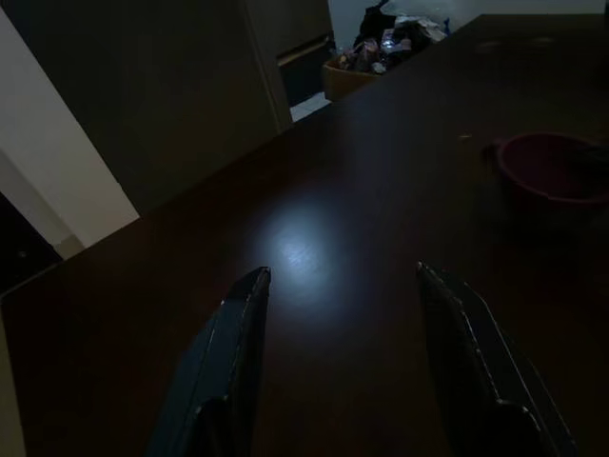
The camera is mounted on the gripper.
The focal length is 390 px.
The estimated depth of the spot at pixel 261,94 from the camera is 97.8 centimetres.
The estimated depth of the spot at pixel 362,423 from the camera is 25.6 centimetres.
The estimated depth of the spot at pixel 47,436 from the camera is 31.3 centimetres.
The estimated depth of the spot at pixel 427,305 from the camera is 9.8 centimetres.
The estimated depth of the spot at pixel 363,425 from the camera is 25.4 centimetres.
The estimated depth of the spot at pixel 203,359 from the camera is 7.3 centimetres.
